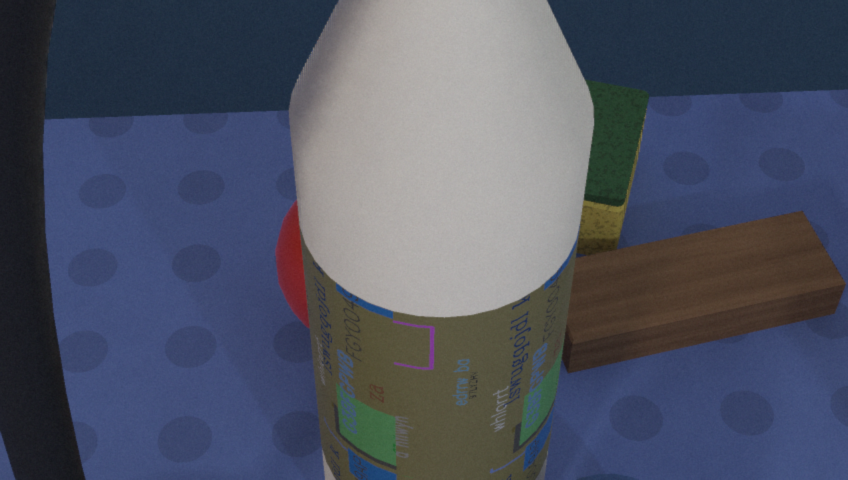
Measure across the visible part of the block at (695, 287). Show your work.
Real size ≈ 4.2 cm
Endpoints: (684, 235), (708, 341)
Size in the image = sqrt((708 - 684)^2 + (341 - 235)^2) = 109 px
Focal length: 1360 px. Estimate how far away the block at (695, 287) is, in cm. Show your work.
Distance from the camera = focal length * real size / size in the image = 1360 * 4.2 / 109 = 52.4 cm
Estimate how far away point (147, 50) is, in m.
0.987
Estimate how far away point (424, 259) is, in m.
0.326
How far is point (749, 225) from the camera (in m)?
0.534
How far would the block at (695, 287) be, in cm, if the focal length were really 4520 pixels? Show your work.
Distance from the camera = focal length * real size / size in the image = 4520 * 4.2 / 109 = 174.2 cm
